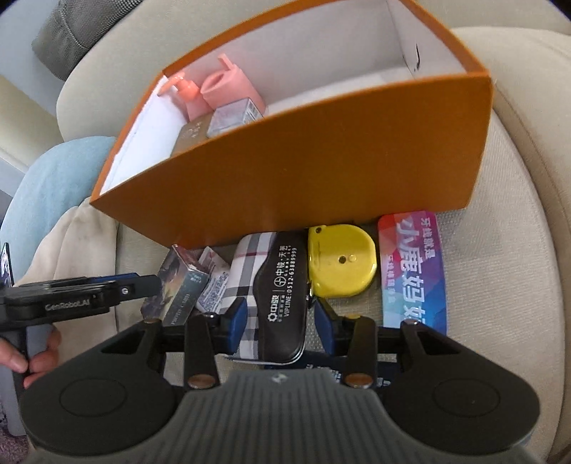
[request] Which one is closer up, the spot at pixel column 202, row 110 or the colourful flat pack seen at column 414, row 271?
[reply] It's the colourful flat pack seen at column 414, row 271.
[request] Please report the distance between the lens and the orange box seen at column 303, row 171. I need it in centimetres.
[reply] It's roughly 14.5 cm from the lens.
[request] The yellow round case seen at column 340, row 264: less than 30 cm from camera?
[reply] yes
